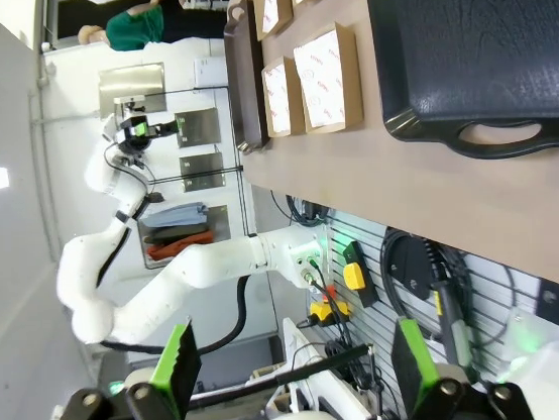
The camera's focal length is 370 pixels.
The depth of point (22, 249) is 10 ft.
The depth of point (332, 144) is 2 ft.
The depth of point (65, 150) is 13 ft.
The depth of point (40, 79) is 12 ft.
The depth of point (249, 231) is 15 ft.
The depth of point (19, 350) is 8 ft.
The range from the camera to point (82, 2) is 12 ft.
